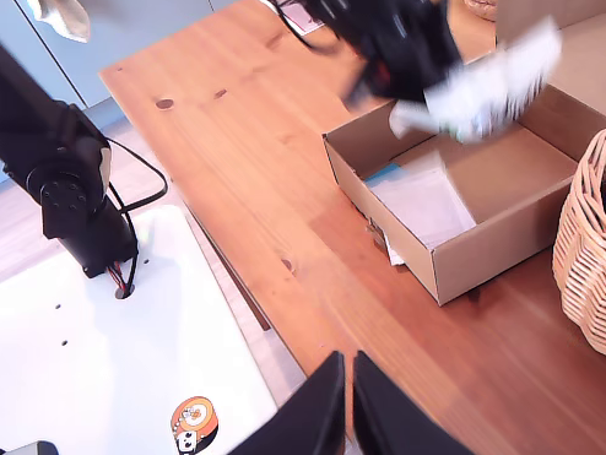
Which of the surface at x=194, y=267 or the surface at x=95, y=15 is the shorter distance from the camera?
the surface at x=194, y=267
Depth of the surface at x=364, y=443 from the viewer? Answer in meters.
approximately 0.103 meters
camera to the surface at x=221, y=232 distance pls
Answer in meters.
approximately 0.595 meters
